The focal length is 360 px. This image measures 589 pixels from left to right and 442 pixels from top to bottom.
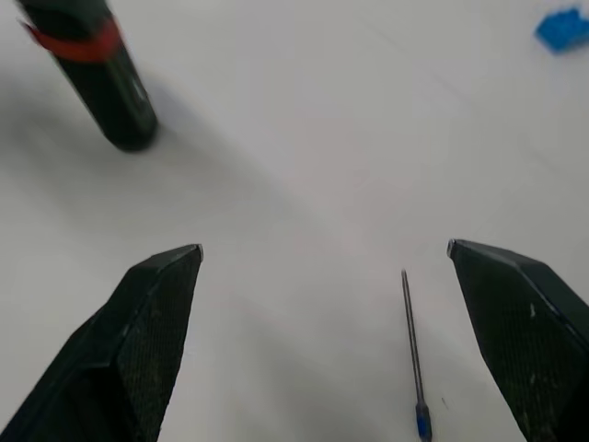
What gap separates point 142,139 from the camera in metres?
0.24

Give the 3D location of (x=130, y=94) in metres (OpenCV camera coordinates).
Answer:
(-0.094, -0.076, 0.212)

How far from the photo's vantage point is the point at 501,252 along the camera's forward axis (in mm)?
82

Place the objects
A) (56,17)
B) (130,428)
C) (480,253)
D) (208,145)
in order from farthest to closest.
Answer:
1. (208,145)
2. (56,17)
3. (480,253)
4. (130,428)

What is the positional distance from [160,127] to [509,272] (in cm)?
23.5

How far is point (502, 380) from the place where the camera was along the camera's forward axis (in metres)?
0.08

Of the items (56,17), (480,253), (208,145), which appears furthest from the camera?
(208,145)

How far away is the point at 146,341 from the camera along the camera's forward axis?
6.5 centimetres

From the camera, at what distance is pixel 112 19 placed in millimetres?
185

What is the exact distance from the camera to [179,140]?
24.8 centimetres

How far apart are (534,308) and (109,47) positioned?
21.3 centimetres

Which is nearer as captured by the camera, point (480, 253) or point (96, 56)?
point (480, 253)

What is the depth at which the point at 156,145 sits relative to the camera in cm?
24.5

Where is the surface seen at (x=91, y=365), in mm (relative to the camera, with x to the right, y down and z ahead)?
(-30, 22, 55)

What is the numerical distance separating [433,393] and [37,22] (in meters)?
0.27

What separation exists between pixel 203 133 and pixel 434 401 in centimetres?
21.6

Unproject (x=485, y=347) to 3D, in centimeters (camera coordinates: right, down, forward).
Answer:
(4.5, 2.9, 8.3)

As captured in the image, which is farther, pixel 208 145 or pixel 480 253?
pixel 208 145

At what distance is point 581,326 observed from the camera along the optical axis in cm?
5.9

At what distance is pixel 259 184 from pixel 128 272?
170mm

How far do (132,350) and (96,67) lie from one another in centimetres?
18.3

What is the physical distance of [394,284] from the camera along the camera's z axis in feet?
0.69

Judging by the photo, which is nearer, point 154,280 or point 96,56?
point 154,280
